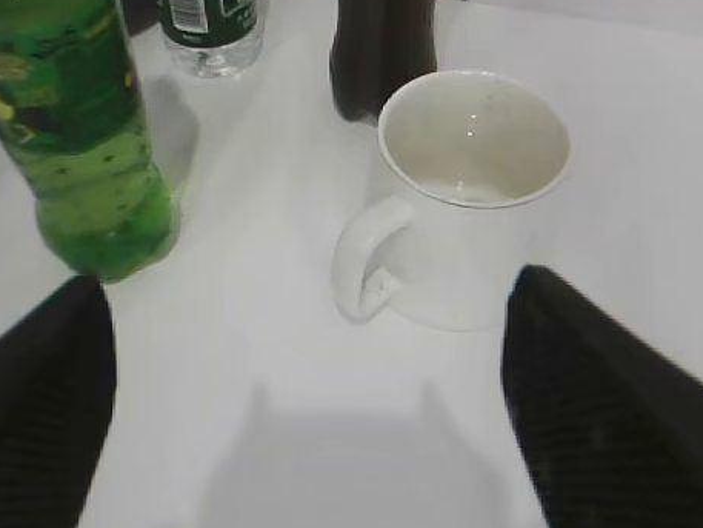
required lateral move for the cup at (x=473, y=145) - right
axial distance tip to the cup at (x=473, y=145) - 21cm
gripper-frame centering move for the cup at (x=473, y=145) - 7cm to the right, 5cm down
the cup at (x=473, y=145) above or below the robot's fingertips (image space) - above
